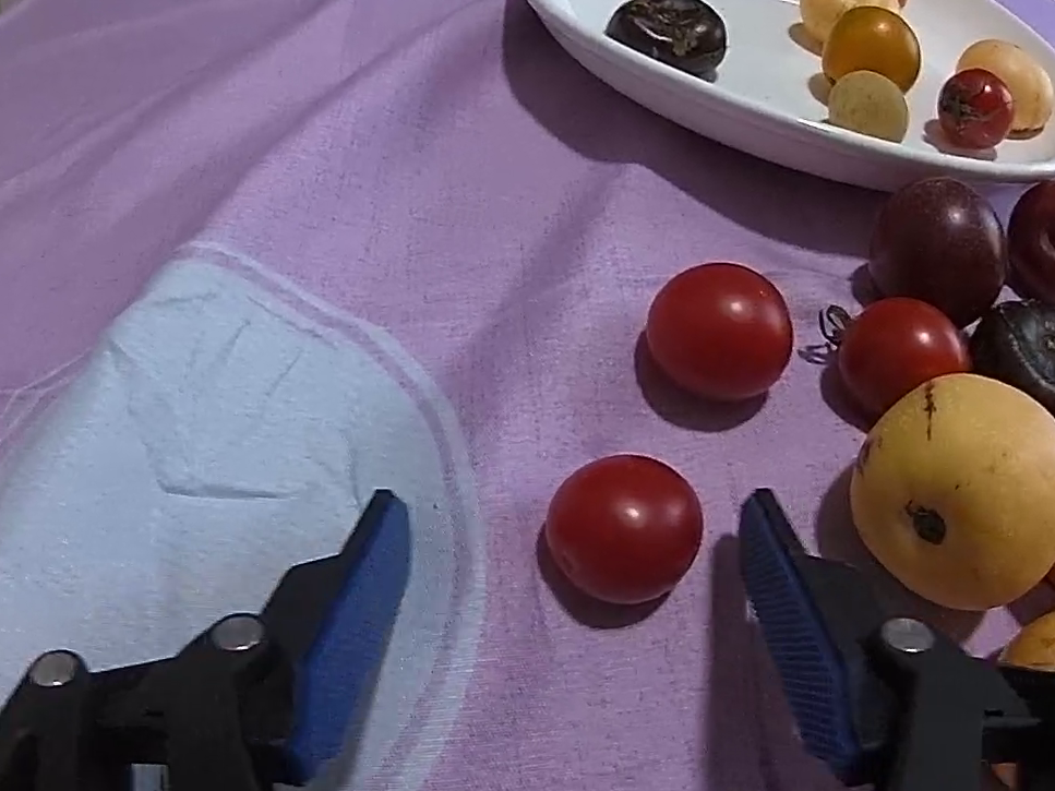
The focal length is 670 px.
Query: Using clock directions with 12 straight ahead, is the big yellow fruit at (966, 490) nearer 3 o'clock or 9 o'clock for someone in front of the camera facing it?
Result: 9 o'clock
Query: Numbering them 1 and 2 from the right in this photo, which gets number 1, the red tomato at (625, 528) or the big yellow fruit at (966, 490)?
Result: the big yellow fruit
